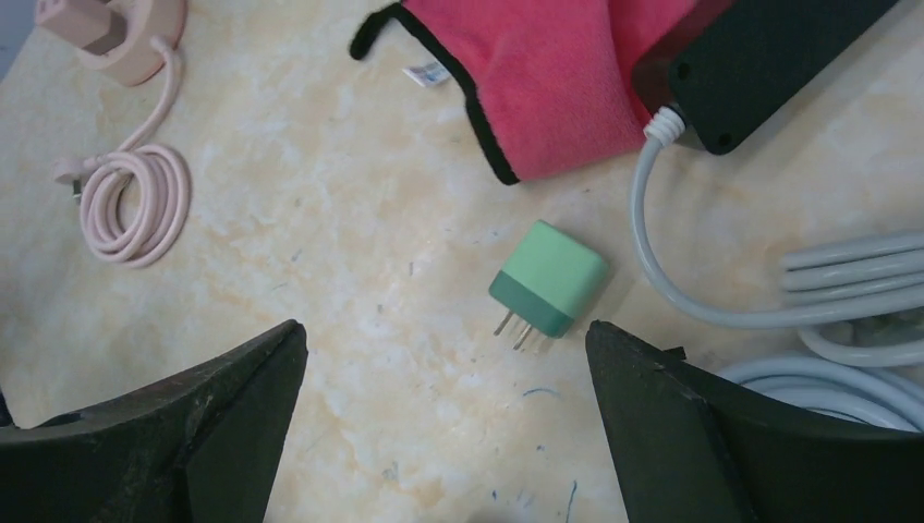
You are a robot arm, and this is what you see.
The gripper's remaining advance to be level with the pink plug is 31.5 cm.
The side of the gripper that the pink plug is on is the left.
